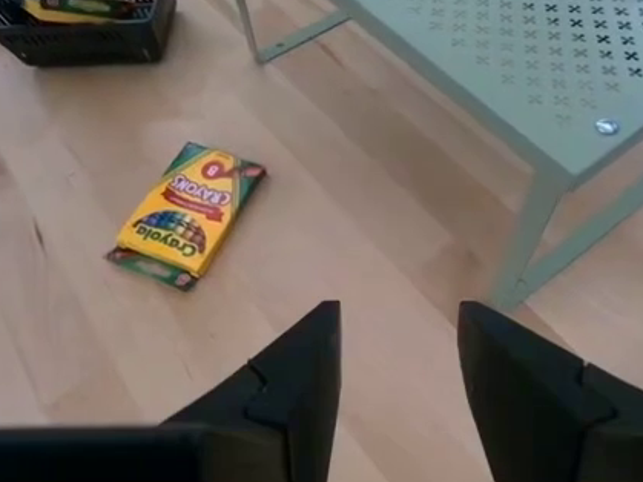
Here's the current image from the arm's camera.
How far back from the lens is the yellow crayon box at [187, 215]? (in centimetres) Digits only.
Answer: 35.7
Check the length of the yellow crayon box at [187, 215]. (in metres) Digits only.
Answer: 0.111
